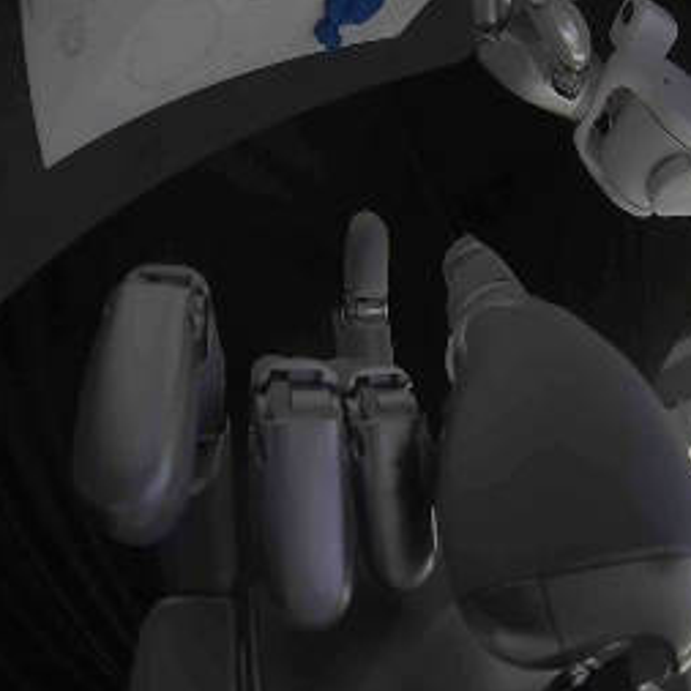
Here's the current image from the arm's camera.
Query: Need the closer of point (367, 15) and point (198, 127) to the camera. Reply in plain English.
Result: That would be point (367, 15).
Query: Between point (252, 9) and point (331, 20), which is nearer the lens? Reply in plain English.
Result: Point (252, 9).
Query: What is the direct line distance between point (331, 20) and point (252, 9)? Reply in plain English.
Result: 7.7 centimetres
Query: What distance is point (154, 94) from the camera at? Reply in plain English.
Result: Its depth is about 21.5 centimetres.
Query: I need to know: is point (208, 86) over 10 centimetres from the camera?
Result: yes
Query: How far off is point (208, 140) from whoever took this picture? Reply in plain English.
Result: 34.0 centimetres from the camera.
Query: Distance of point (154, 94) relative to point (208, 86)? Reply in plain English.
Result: 5.7 centimetres or so.
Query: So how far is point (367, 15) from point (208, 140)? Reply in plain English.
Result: That's roughly 18.2 centimetres.
